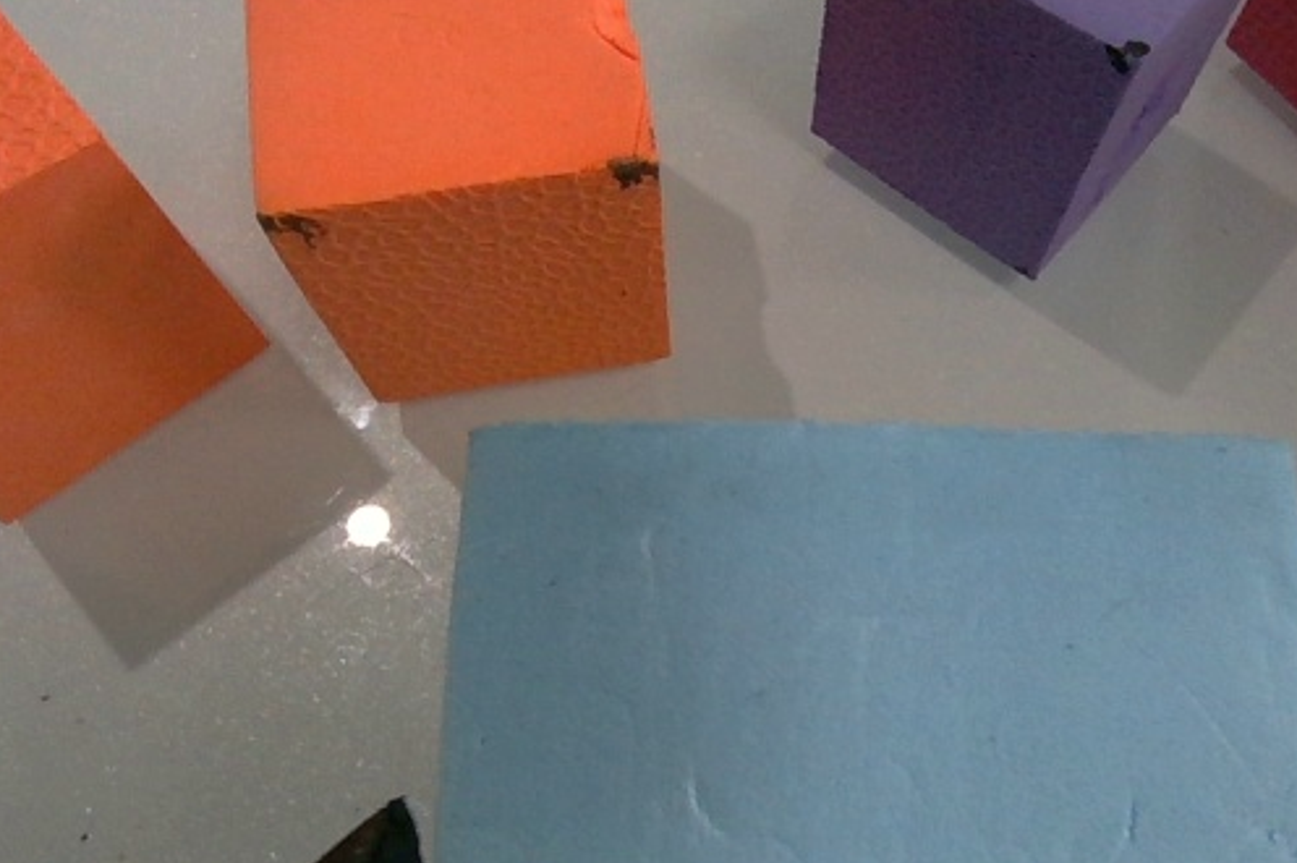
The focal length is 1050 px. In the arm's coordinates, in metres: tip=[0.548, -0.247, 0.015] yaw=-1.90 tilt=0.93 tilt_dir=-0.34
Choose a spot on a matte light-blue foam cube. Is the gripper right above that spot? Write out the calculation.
Matte light-blue foam cube: at (882, 817)
Spot straight below the gripper: (814, 792)
Error right in the picture ≈ 0.001 m
Error up in the picture ≈ -0.008 m
Picture right, in the arm's axes = (cos(yaw), sin(yaw)) = (cos(-1.90), sin(-1.90)) = (-0.323, -0.946)
Picture up, in the arm's axes = (-sin(yaw), cos(yaw)) = (0.946, -0.323)
Move = error right × picture right + error up × picture up = 0.001 × (-0.323, -0.946) + (-0.008) × (0.946, -0.323) = (-0.008, 0.002) m
New position = tip + move = (0.548, -0.247) + (-0.008, 0.002) = (0.540, -0.245) m
Distance to move = √((-0.008)² + 0.002²) = 0.008 m
Lined up (within 0.02 m)? 0.008 < 0.02, so yes
